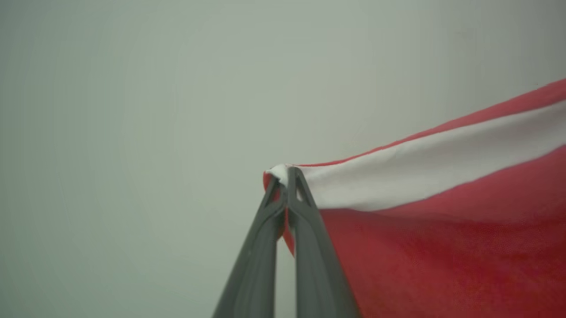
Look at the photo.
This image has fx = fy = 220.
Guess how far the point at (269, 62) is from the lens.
0.445 m
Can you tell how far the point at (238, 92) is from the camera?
0.444 m
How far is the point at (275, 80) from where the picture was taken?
0.448 m
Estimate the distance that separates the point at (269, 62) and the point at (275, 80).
0.038 m
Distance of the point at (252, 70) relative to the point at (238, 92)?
0.055 m
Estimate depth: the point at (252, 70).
0.441 m
